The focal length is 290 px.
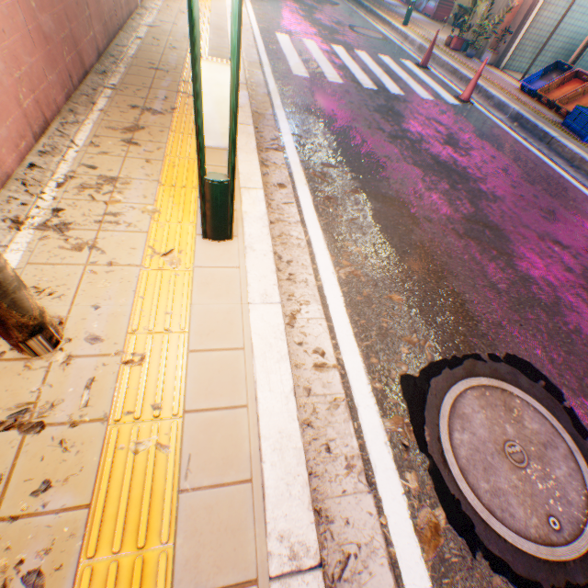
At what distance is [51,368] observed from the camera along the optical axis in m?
1.52

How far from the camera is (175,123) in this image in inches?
131

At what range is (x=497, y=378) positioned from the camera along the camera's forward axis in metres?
2.28

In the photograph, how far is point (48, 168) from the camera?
244cm

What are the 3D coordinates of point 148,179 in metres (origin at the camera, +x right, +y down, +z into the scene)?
(-1.30, -1.02, 2.63)

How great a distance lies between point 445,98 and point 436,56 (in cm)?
365

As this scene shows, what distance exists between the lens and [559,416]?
2176 millimetres

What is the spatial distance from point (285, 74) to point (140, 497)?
6964 millimetres

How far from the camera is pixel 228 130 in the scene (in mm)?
1700

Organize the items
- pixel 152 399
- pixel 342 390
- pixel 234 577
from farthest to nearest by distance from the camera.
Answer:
pixel 342 390, pixel 152 399, pixel 234 577

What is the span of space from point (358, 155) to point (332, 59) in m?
4.90

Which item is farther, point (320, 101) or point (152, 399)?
point (320, 101)

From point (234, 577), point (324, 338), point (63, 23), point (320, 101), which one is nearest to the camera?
point (234, 577)

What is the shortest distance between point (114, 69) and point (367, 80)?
532 cm

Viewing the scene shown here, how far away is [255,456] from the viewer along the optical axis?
1451 millimetres

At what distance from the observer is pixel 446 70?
29.0 feet

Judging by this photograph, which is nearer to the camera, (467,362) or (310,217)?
(467,362)

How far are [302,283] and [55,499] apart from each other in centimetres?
190

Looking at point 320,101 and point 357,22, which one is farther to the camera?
point 357,22

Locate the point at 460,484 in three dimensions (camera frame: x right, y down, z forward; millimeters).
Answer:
(994, 1136, 1752)

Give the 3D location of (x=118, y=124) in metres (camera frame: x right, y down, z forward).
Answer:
(-1.85, -1.79, 3.11)

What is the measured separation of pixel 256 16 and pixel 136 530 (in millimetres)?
11726

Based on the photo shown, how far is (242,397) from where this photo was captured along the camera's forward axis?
1613 mm
